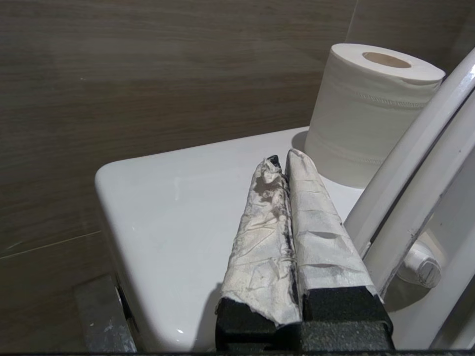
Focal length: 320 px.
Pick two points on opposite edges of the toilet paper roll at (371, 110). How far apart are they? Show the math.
Real span ≈ 13.5 cm
Edges: (348, 186), (391, 50)
Apparent span = √((391 - 348)² + (186 - 50)²) = 143 px
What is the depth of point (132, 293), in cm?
19.3
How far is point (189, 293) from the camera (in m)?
0.179
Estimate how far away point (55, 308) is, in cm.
44.3
